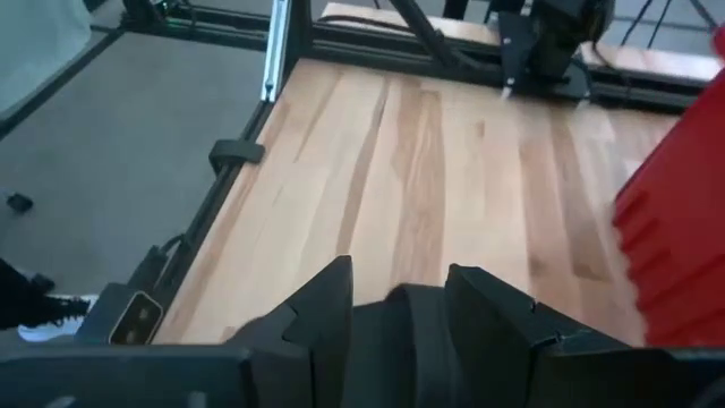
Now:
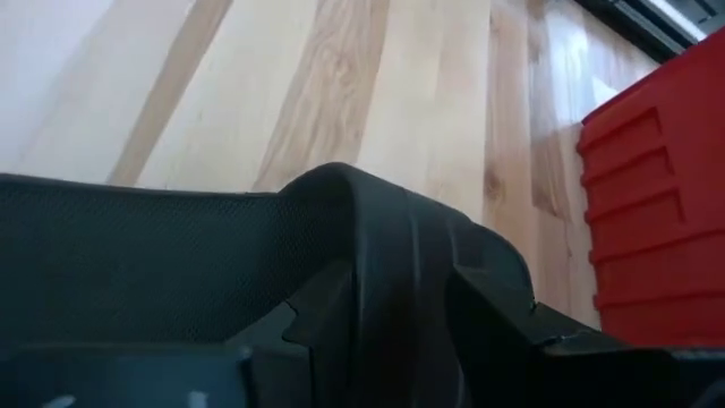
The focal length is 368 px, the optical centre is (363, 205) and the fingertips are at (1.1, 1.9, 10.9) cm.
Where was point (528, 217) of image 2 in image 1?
[570, 285]
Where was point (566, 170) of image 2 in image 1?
[604, 242]
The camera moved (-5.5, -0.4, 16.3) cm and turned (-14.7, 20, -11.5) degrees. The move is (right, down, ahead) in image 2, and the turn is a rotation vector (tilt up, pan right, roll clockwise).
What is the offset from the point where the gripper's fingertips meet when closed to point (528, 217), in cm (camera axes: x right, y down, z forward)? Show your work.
Same point in image 1: (570, 285)
Lens distortion: small
Corrected for the turn = (570, 285) rotated by (14.7, -20, 11.5) degrees = (412, 208)
Parallax in x = 412 - 528 = -116 px
Pixels from centre = 412 - 363 = 49 px
Depth = (focal length * move right - pixels from centre * move ahead) / parallax = (368 * (-5.5) - 49 * 16.3) / (-116) = (-2024 - 798.7) / (-116) = -2822.7 / (-116) = 24.3 cm
Right of the camera = (x - centre x) * depth / focal length = (528 - 363) * 24.3 / 368 = 10.9 cm
Down from the camera = (y - centre y) * depth / focal length = (217 - 205) * 24.3 / 368 = 0.8 cm
Offset = (right, down, depth) - fingertips = (10.9, 0.8, 24.3) - (1.1, 1.9, 10.9) = (9.8, -1.1, 13.4) cm
Would the fingertips close on that exact spot? no
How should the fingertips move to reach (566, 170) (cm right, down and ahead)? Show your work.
Same point in image 1: (604, 242)
Lens distortion: small
Corrected for the turn = (604, 242) rotated by (14.7, -20, 11.5) degrees = (448, 177)
Parallax in x = 448 - 566 = -118 px
Pixels from centre = 448 - 363 = 85 px
Depth = (focal length * move right - pixels from centre * move ahead) / parallax = (368 * (-5.5) - 85 * 16.3) / (-118) = (-2024 - 1385.5) / (-118) = -3409.5 / (-118) = 28.9 cm
Right of the camera ~ 16.1 cm
Down from the camera ~ -2.8 cm
Offset = (right, down, depth) - fingertips = (16.1, -2.8, 28.9) - (1.1, 1.9, 10.9) = (15.0, -4.7, 18.0) cm
Would the fingertips close on that exact spot? no
